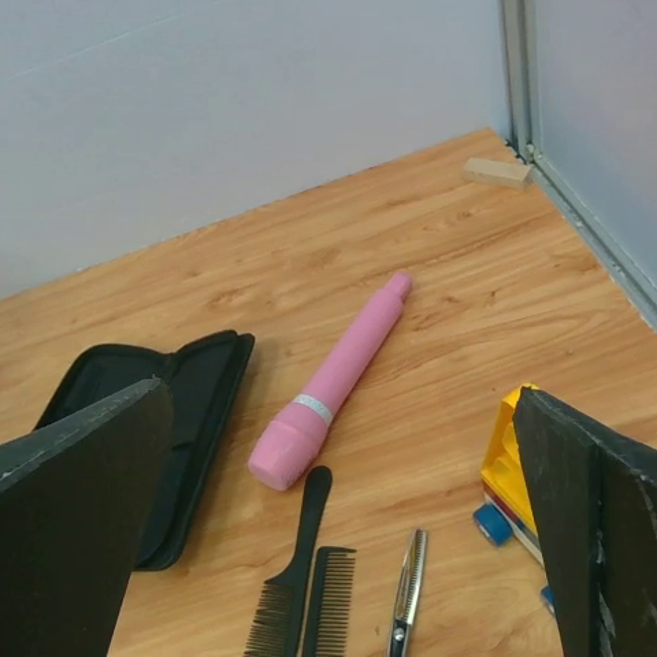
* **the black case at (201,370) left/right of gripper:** left
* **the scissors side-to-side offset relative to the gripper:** right by 4 centimetres
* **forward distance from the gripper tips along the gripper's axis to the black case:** 23 centimetres
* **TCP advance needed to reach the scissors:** 5 centimetres
